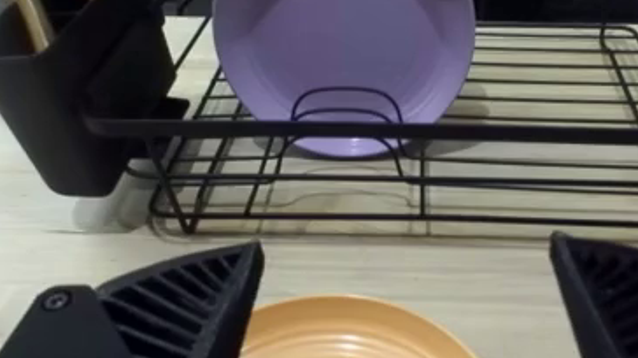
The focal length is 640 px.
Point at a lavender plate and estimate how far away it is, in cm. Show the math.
Position in the image: (342, 7)
Endpoints: (214, 6), (472, 6)
Apparent span = 472 − 214 = 258 px
Real span ≈ 17.1 cm
Distance from the camera = focal length × real span ÷ apparent span = 640 × 17.1 ÷ 258 = 42.4 cm
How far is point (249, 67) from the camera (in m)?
0.448
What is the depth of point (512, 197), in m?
0.434
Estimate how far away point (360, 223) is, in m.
0.417
